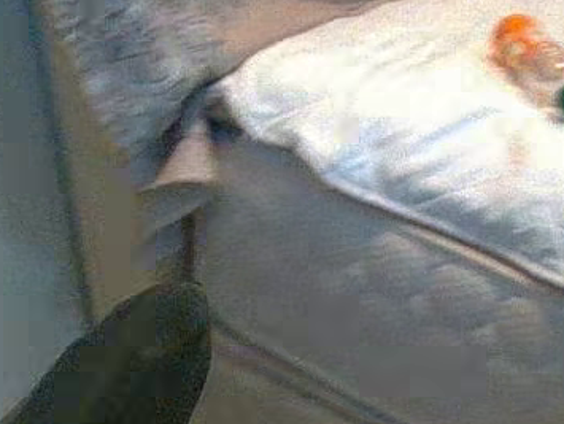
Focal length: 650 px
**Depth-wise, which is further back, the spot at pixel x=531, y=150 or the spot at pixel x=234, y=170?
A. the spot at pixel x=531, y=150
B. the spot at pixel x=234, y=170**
B. the spot at pixel x=234, y=170

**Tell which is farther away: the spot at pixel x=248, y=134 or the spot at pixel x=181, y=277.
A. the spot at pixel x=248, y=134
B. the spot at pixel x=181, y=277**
B. the spot at pixel x=181, y=277

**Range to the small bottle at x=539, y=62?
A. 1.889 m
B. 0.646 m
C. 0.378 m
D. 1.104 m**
B. 0.646 m

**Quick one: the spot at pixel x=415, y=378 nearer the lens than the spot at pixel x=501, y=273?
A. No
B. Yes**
A. No

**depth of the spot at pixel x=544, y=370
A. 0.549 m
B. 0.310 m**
A. 0.549 m

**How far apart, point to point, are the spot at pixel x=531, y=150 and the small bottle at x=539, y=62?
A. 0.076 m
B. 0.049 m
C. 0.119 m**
C. 0.119 m

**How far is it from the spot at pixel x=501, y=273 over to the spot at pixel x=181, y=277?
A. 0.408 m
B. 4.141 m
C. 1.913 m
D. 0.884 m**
A. 0.408 m

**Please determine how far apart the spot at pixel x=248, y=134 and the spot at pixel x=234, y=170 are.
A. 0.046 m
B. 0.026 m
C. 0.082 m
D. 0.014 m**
A. 0.046 m

